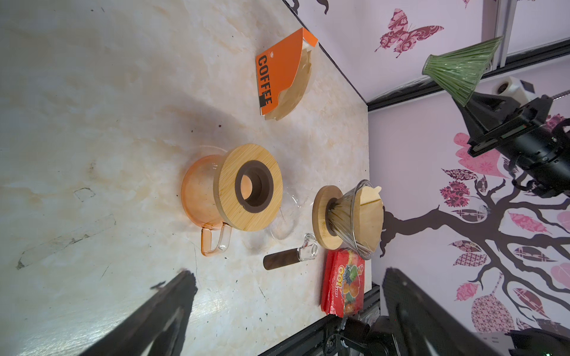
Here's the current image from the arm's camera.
Does the orange pack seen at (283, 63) come in wider than 0.069 meters? Return JSON.
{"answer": true}
Taking the green ribbed dripper as the reference point, is the orange pack to the right or to the left in the picture? Return JSON.
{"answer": "left"}
